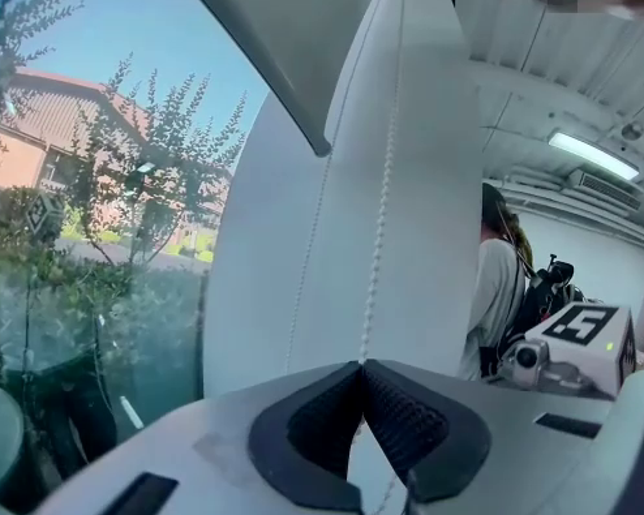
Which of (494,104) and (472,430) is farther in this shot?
(494,104)

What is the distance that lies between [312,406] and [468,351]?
24.54 inches

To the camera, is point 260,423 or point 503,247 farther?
point 503,247

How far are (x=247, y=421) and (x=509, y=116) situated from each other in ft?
7.595

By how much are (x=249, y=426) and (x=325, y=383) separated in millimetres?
36

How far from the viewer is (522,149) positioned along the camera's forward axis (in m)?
1.266

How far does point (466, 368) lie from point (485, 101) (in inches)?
78.35

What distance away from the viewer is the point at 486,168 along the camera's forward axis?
1.815m

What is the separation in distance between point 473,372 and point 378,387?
0.620 m

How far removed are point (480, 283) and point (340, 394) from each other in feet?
1.629

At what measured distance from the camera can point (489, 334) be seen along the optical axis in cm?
40.7

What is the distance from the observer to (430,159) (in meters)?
0.213

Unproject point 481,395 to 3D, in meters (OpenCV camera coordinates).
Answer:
(0.054, 0.049, 0.046)

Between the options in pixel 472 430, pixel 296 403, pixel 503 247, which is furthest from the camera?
pixel 503 247

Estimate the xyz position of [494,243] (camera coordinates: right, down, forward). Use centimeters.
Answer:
(46.4, -4.4, 41.1)

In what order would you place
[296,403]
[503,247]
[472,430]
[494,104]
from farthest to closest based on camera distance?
[494,104] > [503,247] > [296,403] > [472,430]

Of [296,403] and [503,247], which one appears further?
[503,247]

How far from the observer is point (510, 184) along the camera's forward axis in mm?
1505

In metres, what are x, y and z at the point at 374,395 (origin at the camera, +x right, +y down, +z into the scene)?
(0.024, 0.068, 0.081)

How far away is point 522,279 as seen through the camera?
1.215 feet

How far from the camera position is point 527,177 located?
4.732 ft

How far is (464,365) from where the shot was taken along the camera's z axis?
0.443 meters

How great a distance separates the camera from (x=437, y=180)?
0.681 feet
